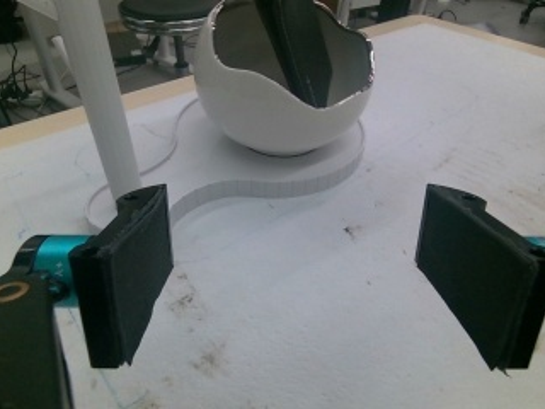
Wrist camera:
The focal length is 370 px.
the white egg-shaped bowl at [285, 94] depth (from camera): 22.9 cm
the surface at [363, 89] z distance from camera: 26.0 cm
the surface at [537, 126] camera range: 38.4 cm
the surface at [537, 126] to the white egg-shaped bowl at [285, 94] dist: 30.6 cm
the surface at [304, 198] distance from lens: 28.0 cm
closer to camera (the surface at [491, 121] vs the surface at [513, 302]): The surface at [513, 302]
